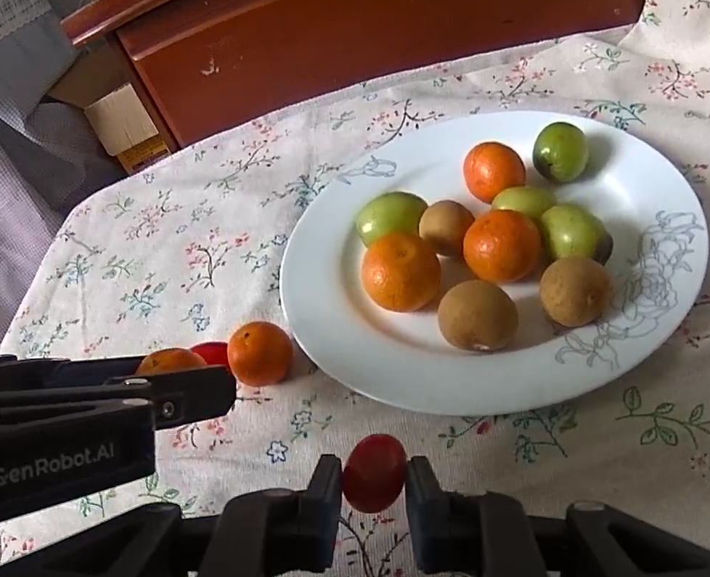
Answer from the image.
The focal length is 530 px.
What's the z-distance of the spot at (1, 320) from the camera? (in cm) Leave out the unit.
59.2

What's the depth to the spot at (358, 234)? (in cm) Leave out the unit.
28.4

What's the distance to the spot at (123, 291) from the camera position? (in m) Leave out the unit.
0.346

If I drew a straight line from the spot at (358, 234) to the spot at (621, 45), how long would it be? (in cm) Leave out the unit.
26.1

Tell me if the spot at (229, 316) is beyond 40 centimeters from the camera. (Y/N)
N

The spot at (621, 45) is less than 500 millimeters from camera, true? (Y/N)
Y

